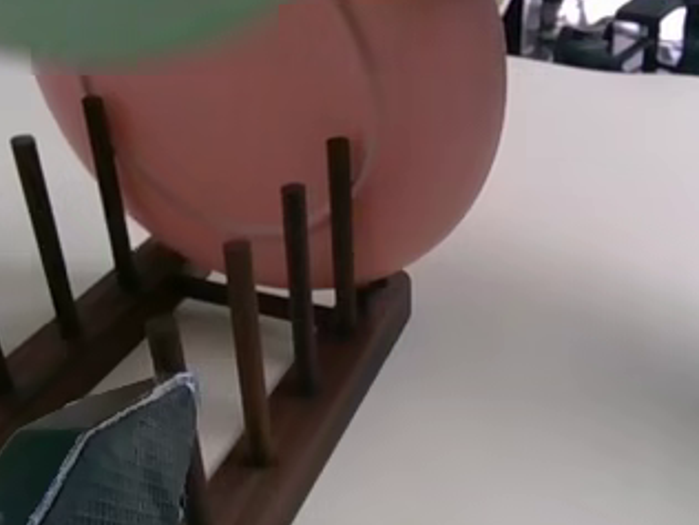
Please give distance of the point at (x=677, y=366) from the point at (x=368, y=136). (Unit: meters)
Answer: 0.150 meters
Please give distance of the point at (x=514, y=342) from the point at (x=540, y=395). (Unit: meters)
Answer: 0.033 meters
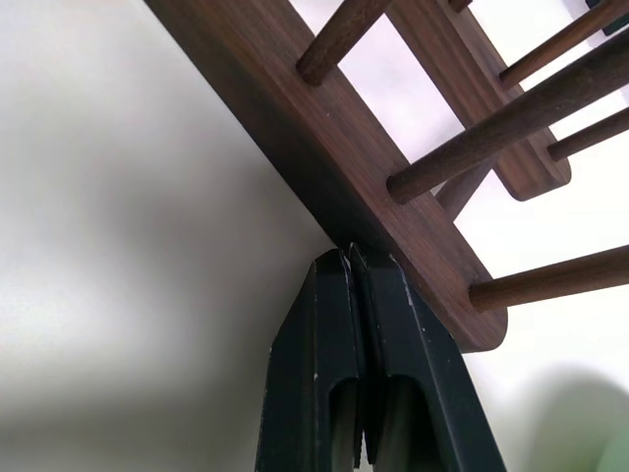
Please give distance of the point at (x=133, y=74) from the point at (x=210, y=120). (Unit: meters)
Answer: 0.021 meters
Please give distance of the point at (x=148, y=394) from the point at (x=232, y=280). (Unit: meters)
Answer: 0.029 meters
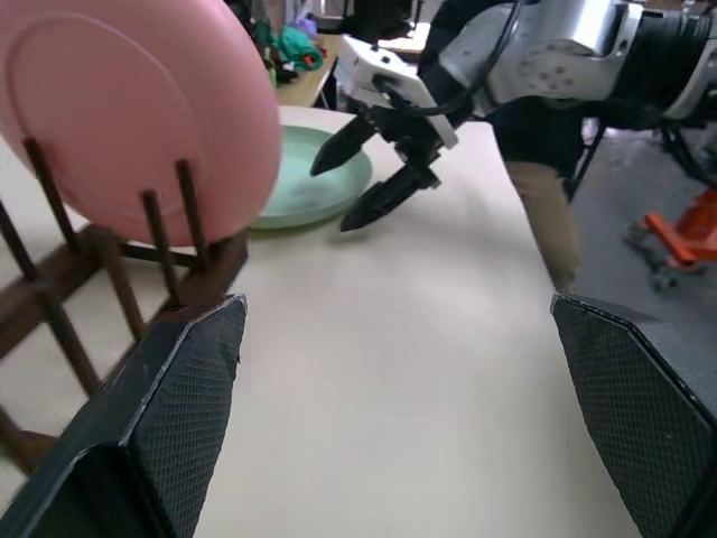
Please give distance of the point at (x=220, y=405) from the point at (x=254, y=112). (Unit: meters)
Answer: 0.201 meters
Please give distance of the point at (x=672, y=414) from the point at (x=269, y=279). (Unit: meters)
Answer: 0.275 meters
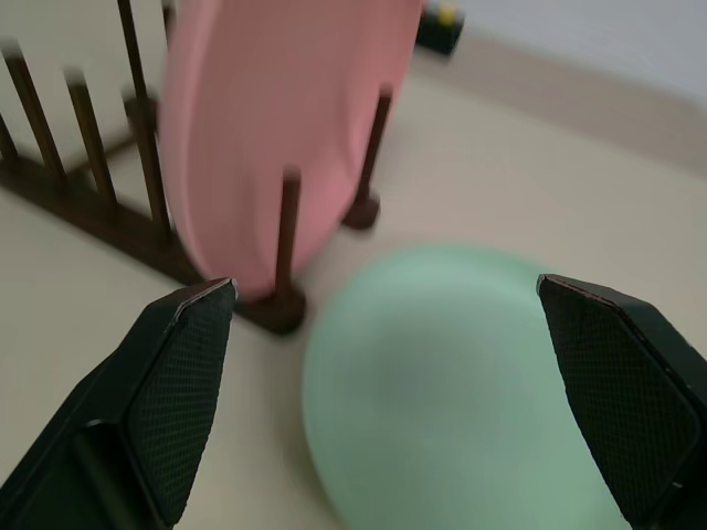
Please give distance of the point at (x=95, y=372) from the point at (x=208, y=358). (Unit: meters)
Answer: 0.024 meters
Please give distance of the point at (x=619, y=354) from the point at (x=462, y=319). (Unit: meters)
Answer: 0.180 meters
